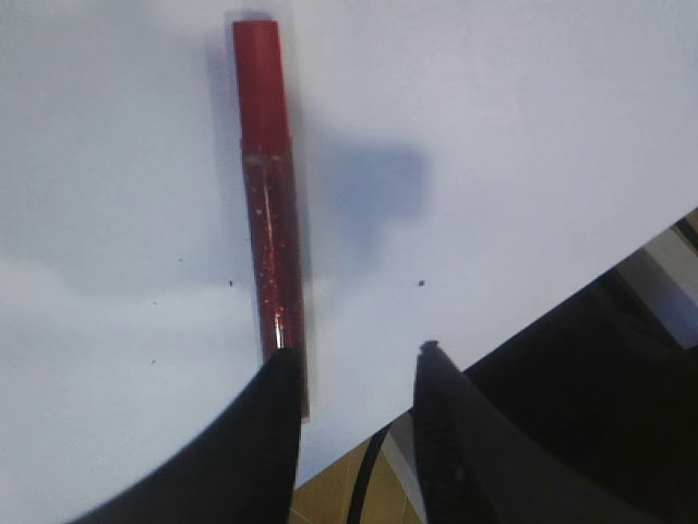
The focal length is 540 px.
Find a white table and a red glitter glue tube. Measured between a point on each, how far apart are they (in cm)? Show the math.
White table: pixel (524, 131), depth ≈ 15.6 cm
Red glitter glue tube: pixel (271, 202), depth ≈ 14.5 cm
Difference across the image ≈ 7.5 cm
Depth difference = 15.6 − 14.5 = 1.1 cm
Distance = √(difference across the image² + depth difference²) = √(7.5² + 1.1²) = 7.6 cm
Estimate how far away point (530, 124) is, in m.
0.155
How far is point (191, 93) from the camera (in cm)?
14.3
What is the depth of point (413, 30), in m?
0.142
